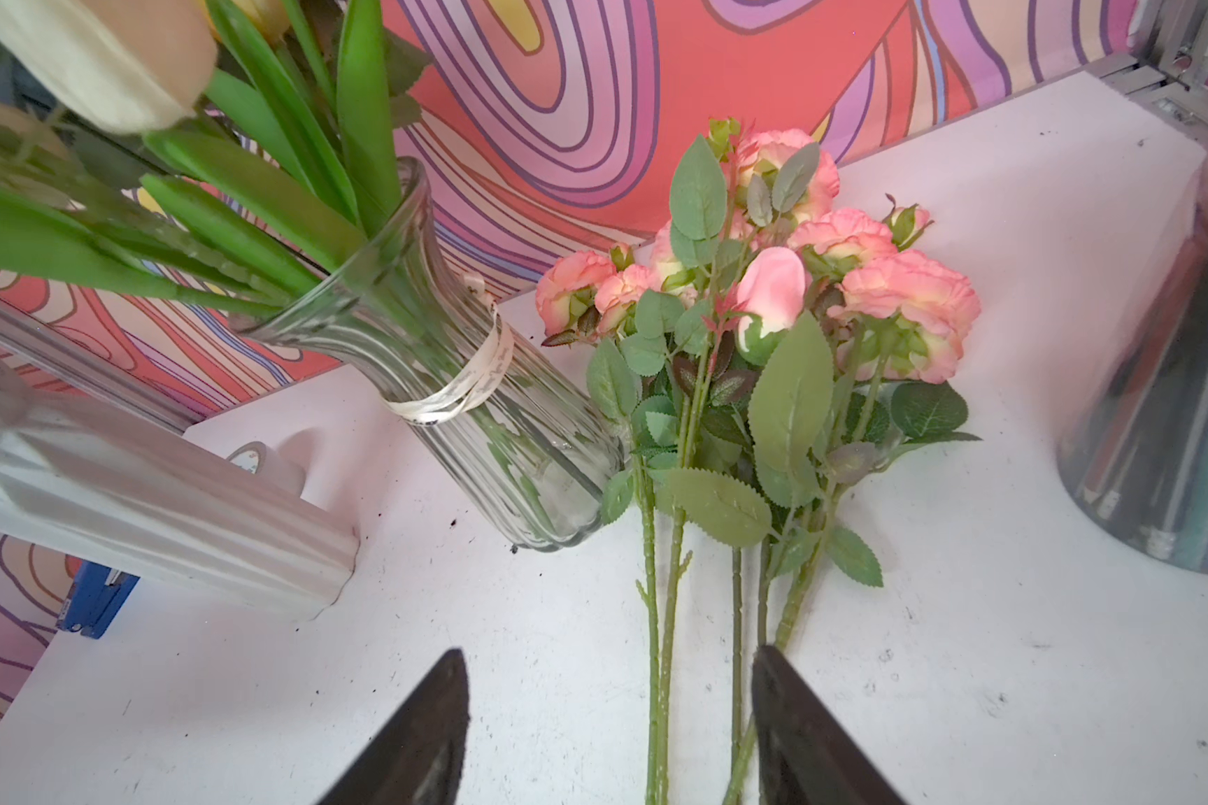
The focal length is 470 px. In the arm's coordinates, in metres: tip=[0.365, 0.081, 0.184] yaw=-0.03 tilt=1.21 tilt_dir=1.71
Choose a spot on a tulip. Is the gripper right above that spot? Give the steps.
Tulip: at (115, 47)
Spot straight below the gripper: (762, 766)
Gap right in the picture ≈ -0.077 m
Gap up in the picture ≈ 0.102 m
Picture right, in the arm's axes = (cos(yaw), sin(yaw)) = (cos(-0.03), sin(-0.03)) = (1.000, -0.030)
Picture up, in the arm's axes = (-sin(yaw), cos(yaw)) = (0.030, 1.000)
Move = gap right * picture right + gap up * picture up = -0.077 * (1.000, -0.030) + 0.102 * (0.030, 1.000) = (-0.074, 0.104) m
Target = tip + move = (0.365, 0.081) + (-0.074, 0.104) = (0.291, 0.185) m
Length of the move = sqrt((-0.074)^2 + 0.104^2) = 0.128 m
Lined up (within 0.02 m)? 0.128 >= 0.02, so no
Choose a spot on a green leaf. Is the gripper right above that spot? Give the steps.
Green leaf: at (727, 508)
Spot straight below the gripper: (762, 766)
Gap right in the picture ≈ 0.009 m, after correcting for the viewing angle (in raw pixels, the point is left of the landing spot)
Gap up in the picture ≈ 0.096 m
Picture right, in the arm's axes = (cos(yaw), sin(yaw)) = (cos(-0.03), sin(-0.03)) = (1.000, -0.030)
Picture up, in the arm's axes = (-sin(yaw), cos(yaw)) = (0.030, 1.000)
Move = gap right * picture right + gap up * picture up = 0.009 * (1.000, -0.030) + 0.096 * (0.030, 1.000) = (0.012, 0.096) m
Target = tip + move = (0.365, 0.081) + (0.012, 0.096) = (0.377, 0.177) m
Length of the move = sqrt(0.012^2 + 0.096^2) = 0.097 m
Lined up (within 0.02 m)? 0.097 >= 0.02, so no
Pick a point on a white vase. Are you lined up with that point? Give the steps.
White vase: at (87, 482)
Spot straight below the gripper: (762, 766)
Gap right in the picture ≈ -0.320 m
Gap up in the picture ≈ 0.112 m
Picture right, in the arm's axes = (cos(yaw), sin(yaw)) = (cos(-0.03), sin(-0.03)) = (1.000, -0.030)
Picture up, in the arm's axes = (-sin(yaw), cos(yaw)) = (0.030, 1.000)
Move = gap right * picture right + gap up * picture up = -0.320 * (1.000, -0.030) + 0.112 * (0.030, 1.000) = (-0.317, 0.122) m
Target = tip + move = (0.365, 0.081) + (-0.317, 0.122) = (0.048, 0.203) m
Length of the move = sqrt((-0.317)^2 + 0.122^2) = 0.340 m
Lined up (within 0.02 m)? 0.340 >= 0.02, so no
